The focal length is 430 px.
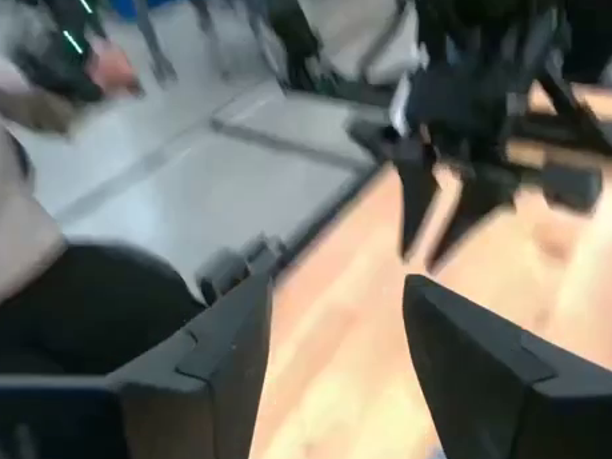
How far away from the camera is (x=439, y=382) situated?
8.6 cm

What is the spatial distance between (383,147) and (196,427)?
0.306m

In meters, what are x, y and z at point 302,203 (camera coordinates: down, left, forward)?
(-0.122, 0.021, 1.998)

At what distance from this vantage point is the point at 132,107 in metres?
3.114

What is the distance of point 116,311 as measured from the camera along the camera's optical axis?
52.6 cm

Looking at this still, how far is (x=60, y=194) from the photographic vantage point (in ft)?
7.483

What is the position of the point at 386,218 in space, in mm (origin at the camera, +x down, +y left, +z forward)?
(-13, -93, 502)

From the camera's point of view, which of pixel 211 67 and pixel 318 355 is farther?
pixel 211 67

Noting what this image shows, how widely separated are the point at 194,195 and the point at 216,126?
78.1 cm

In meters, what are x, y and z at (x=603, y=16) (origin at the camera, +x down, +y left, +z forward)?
(-0.478, -0.668, 0.968)

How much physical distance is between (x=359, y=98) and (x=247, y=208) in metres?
1.364

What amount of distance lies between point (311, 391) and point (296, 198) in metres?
1.727

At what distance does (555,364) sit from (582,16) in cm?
119.3

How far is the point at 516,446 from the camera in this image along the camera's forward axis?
0.207ft

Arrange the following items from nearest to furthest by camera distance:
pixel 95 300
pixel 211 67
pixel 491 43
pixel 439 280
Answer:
pixel 491 43 < pixel 439 280 < pixel 95 300 < pixel 211 67

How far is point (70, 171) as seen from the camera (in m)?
2.463

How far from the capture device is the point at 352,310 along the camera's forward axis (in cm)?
40.2

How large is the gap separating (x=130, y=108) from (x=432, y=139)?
3221 mm

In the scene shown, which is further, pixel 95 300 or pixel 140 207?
pixel 140 207

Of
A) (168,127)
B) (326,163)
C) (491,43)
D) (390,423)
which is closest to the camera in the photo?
(491,43)

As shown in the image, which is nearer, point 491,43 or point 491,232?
point 491,43

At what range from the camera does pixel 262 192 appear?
2.103m

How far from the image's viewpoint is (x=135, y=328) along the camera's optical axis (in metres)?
0.513
